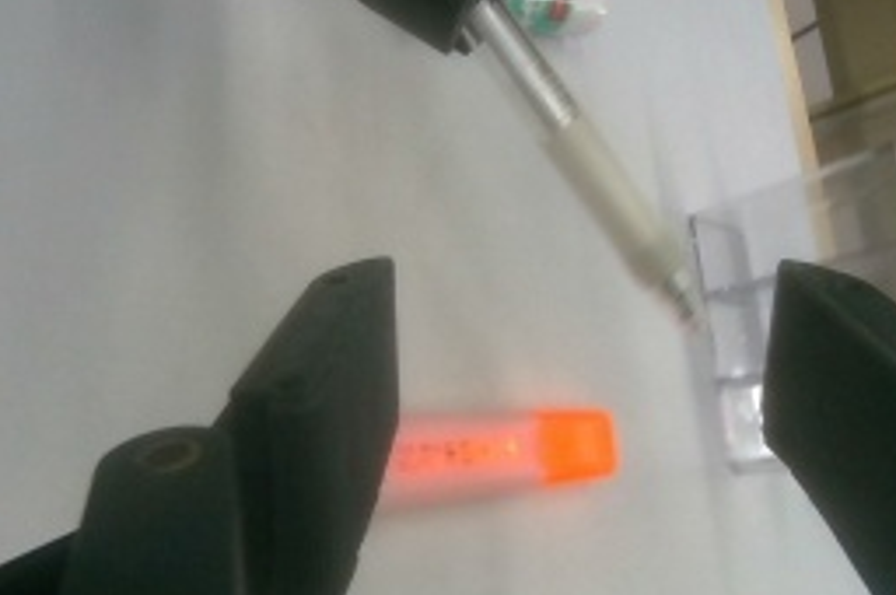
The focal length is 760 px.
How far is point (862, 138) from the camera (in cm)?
158.7
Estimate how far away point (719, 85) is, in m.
0.448
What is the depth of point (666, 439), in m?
0.315
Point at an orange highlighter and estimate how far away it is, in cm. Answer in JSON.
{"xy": [470, 456], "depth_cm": 21.4}
